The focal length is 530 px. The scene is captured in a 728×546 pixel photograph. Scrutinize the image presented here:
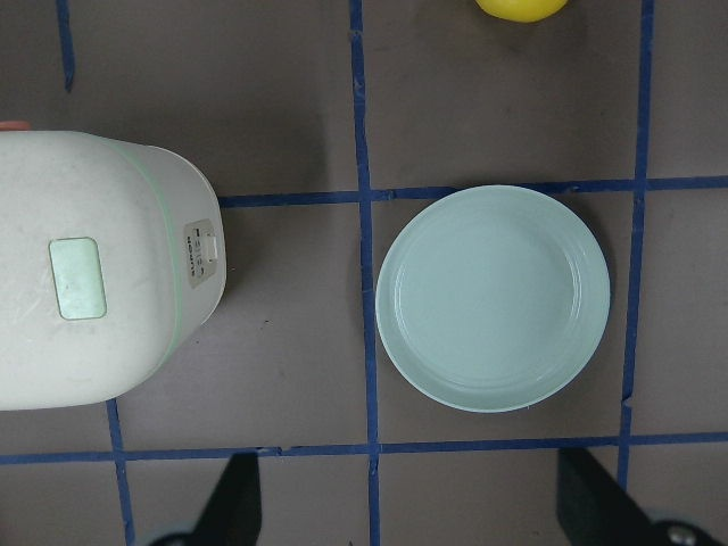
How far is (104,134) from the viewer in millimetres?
458

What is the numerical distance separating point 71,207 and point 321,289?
23.5 centimetres

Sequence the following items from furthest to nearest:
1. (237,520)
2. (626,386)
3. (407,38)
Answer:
(626,386) → (407,38) → (237,520)

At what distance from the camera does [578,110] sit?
0.449 metres

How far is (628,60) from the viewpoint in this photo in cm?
44.1

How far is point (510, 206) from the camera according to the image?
0.450m

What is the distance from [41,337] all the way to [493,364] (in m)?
0.355

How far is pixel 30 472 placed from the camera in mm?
519

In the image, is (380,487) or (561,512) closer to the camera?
(561,512)

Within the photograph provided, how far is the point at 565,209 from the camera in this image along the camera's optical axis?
1.463 feet

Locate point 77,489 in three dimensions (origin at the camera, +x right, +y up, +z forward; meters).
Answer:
(-0.286, -0.215, 0.522)

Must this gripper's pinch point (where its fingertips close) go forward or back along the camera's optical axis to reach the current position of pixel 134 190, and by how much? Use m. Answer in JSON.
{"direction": "forward", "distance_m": 0.135}

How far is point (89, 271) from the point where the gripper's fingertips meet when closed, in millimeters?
216

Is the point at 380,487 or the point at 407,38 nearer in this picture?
the point at 407,38

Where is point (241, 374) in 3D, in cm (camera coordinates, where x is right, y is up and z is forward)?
(-11.7, -9.6, 49.7)

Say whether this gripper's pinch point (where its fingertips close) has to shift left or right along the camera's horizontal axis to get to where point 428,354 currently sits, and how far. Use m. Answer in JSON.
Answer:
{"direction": "right", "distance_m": 0.044}

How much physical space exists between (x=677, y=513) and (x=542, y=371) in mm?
211

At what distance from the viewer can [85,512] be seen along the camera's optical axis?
1.727ft

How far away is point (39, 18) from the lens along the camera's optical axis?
17.36 inches

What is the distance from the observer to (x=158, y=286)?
30.6 centimetres

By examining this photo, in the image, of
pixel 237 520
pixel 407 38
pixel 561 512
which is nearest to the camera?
pixel 237 520

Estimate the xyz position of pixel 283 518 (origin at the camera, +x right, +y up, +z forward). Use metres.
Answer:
(-0.082, -0.243, 0.524)

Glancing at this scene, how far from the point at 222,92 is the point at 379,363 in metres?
0.276

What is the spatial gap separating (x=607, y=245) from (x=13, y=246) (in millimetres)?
446

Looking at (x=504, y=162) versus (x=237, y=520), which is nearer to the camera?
(x=237, y=520)

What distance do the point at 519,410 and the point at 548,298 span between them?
0.367 ft

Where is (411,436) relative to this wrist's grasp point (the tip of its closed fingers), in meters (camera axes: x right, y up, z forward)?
(0.031, -0.099, 0.346)
